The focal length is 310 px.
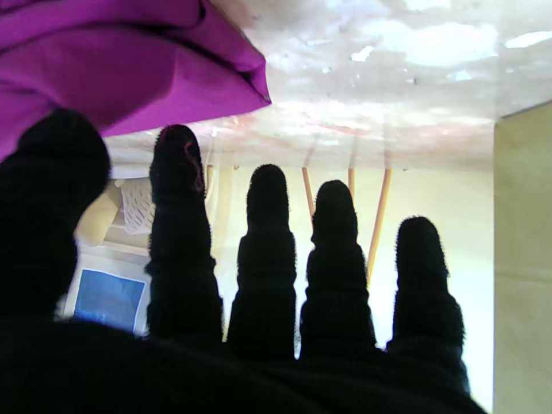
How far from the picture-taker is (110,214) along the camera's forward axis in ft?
2.705

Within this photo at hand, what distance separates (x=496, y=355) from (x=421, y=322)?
165mm

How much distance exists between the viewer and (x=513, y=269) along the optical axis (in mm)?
214

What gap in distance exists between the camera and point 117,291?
2.390 ft

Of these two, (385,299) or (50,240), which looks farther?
(385,299)

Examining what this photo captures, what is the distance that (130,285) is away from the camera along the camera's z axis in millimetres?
728

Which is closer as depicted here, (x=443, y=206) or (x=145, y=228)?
(x=443, y=206)

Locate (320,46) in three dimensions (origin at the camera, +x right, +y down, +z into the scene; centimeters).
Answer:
(2.2, -8.1, 15.9)

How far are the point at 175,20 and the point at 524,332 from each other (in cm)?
26.0

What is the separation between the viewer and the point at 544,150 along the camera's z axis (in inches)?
7.56

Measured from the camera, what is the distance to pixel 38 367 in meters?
0.045

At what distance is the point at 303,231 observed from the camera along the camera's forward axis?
63.2cm

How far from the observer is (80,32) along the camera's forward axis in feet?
0.434

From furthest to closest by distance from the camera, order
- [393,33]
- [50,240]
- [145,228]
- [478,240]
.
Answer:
1. [145,228]
2. [478,240]
3. [393,33]
4. [50,240]

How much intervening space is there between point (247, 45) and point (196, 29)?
30mm

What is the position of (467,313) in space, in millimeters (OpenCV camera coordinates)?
(287, 160, 492)

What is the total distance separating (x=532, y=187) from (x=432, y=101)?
3.16 inches
